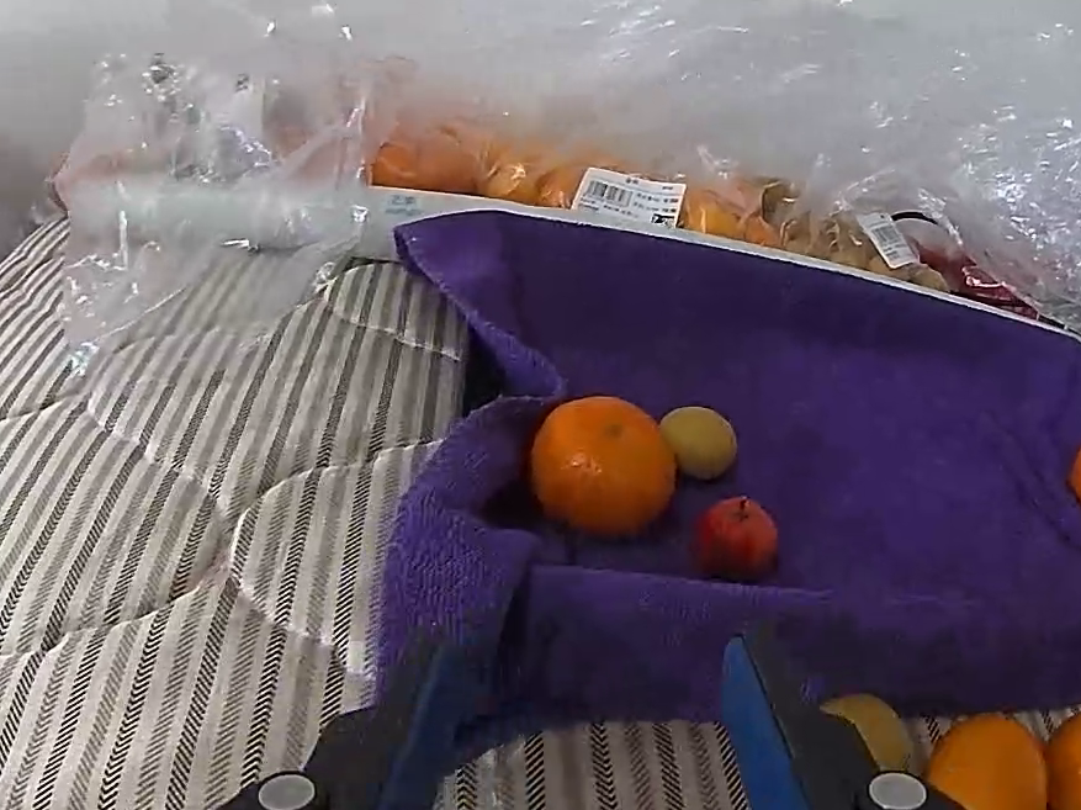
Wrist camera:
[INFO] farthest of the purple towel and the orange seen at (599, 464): purple towel
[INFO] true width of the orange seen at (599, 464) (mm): 41
